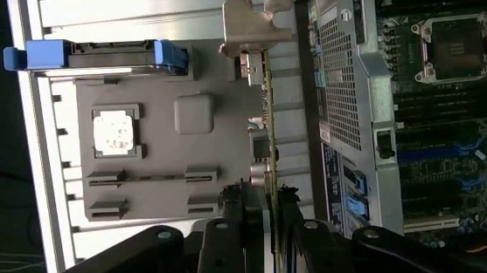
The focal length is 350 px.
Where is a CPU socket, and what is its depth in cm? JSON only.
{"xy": [455, 43], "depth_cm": 38.8}
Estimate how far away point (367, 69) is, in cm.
24.4
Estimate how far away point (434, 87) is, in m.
0.39
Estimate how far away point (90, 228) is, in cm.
41.6
